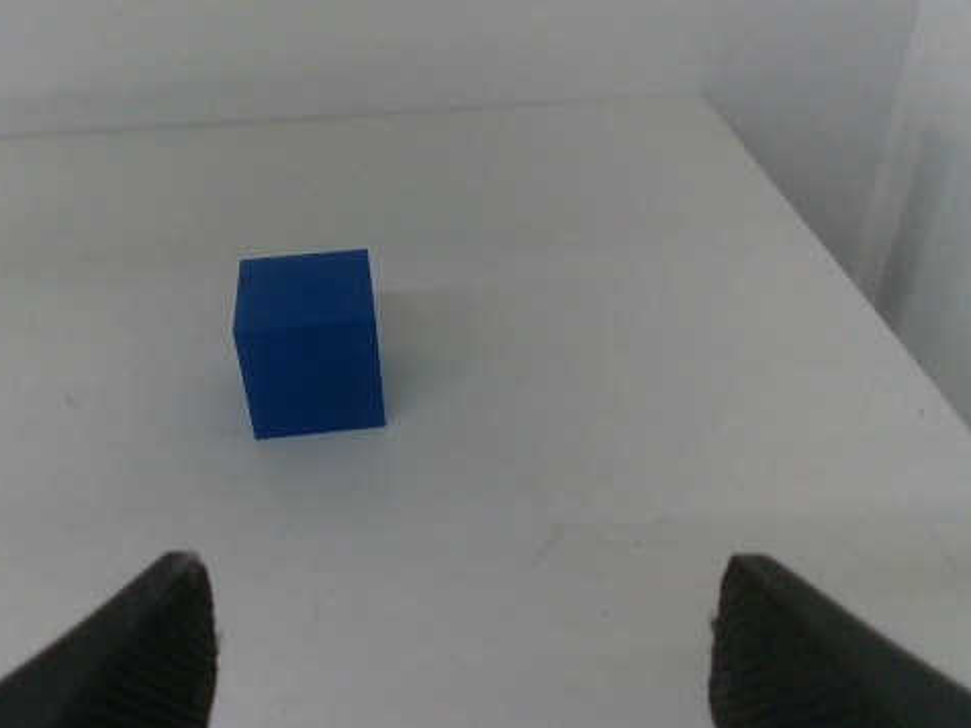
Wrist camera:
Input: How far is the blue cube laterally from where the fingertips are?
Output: 4.6 cm to the left
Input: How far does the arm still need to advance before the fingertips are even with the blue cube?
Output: 21.8 cm
